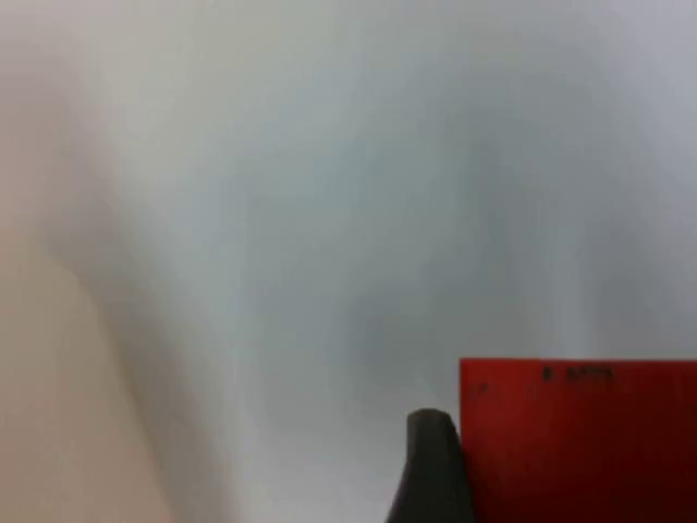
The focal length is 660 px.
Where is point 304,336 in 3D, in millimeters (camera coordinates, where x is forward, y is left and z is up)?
(226, 15, -19)

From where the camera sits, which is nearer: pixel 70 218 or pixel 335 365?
pixel 335 365

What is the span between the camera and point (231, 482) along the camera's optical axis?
22.0 centimetres

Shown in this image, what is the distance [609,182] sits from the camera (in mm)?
215

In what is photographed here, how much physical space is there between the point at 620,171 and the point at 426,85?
0.073m

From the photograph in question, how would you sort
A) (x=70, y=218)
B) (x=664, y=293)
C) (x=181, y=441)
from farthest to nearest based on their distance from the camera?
(x=70, y=218)
(x=181, y=441)
(x=664, y=293)

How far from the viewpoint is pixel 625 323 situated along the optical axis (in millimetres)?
205

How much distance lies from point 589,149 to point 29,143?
0.216m

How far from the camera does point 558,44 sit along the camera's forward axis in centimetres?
23.0

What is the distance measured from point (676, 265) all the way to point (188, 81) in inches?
7.38

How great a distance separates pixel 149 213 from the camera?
253 mm

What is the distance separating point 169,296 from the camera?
0.799 feet

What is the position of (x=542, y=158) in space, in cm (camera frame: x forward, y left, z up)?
(22.2, -6.5, 4.1)

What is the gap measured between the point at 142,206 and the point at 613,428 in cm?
20.2

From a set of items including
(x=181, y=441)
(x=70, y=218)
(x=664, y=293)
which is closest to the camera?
(x=664, y=293)

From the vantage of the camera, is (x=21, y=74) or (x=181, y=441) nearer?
(x=181, y=441)

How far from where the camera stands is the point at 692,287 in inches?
7.99

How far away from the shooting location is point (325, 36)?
252mm

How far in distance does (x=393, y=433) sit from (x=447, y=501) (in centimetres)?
13.4

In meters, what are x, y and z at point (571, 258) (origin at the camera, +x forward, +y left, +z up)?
(0.213, -0.071, 0.007)

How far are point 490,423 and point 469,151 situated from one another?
14.5 cm

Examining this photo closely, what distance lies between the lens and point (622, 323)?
20.5 cm
